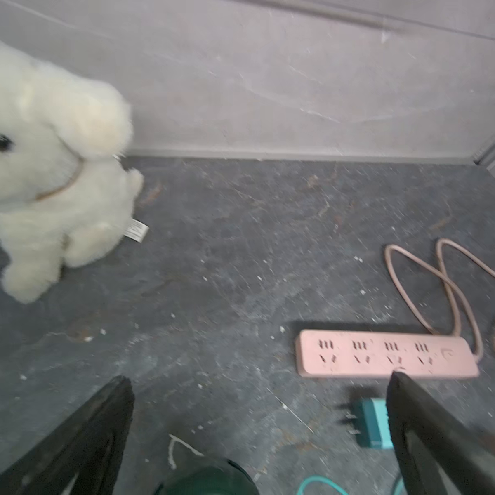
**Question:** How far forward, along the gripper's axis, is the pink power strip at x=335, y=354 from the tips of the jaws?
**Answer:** Approx. 160 mm.

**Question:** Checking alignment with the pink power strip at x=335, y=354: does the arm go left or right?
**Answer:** Right, I think.

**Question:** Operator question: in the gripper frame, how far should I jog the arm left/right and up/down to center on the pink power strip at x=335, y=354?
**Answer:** Go 87 mm to the right and 164 mm down.

